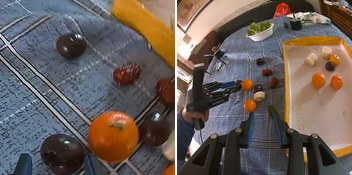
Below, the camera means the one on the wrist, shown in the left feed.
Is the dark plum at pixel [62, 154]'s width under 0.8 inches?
no

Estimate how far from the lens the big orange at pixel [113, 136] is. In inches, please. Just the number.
4.8

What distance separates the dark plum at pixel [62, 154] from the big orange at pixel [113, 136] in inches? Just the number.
1.4

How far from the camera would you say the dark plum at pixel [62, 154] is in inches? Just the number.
4.8

